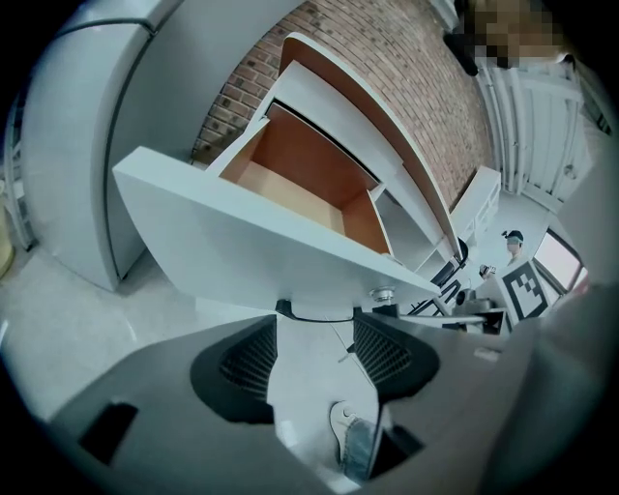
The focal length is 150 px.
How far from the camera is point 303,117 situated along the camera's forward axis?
8.51 inches

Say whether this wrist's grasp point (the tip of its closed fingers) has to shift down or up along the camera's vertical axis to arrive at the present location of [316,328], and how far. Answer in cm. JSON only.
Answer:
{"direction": "down", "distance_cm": 33.4}

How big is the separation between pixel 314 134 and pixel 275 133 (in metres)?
0.074

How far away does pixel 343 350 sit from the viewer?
2.008 feet

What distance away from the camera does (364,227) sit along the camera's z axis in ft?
1.043

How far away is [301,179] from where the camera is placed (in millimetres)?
318

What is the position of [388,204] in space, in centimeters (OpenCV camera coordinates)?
(44.2, -25.0, 82.9)

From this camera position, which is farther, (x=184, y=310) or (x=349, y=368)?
(x=349, y=368)

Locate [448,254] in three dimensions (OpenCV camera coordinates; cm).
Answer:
(75.2, 5.4, 66.9)

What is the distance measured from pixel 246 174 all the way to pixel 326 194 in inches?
7.58

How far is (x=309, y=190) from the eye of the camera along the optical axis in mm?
346

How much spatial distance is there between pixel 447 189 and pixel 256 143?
173.2 centimetres

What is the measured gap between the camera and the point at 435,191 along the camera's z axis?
0.999ft

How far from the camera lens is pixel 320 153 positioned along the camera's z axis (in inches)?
10.49

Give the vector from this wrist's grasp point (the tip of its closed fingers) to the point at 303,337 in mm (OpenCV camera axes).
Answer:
(-60, 334, 443)

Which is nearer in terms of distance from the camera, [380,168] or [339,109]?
[339,109]

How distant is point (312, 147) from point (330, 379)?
0.767 metres

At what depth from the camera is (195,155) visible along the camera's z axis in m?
0.532

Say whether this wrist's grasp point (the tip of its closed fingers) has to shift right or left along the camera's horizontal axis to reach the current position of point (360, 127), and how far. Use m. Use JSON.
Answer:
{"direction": "right", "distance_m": 0.077}

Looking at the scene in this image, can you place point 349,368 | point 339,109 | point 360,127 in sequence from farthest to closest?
1. point 349,368
2. point 360,127
3. point 339,109

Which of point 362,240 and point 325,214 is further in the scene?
point 325,214

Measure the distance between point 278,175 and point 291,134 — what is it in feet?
0.309

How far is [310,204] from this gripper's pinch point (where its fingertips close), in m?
0.268

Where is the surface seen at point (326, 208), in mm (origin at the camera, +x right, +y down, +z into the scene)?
(27, -94, 365)

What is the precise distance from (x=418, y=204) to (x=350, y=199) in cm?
23.5

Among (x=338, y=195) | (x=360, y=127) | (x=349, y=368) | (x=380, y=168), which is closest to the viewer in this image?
(x=360, y=127)

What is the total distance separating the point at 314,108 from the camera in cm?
19.8
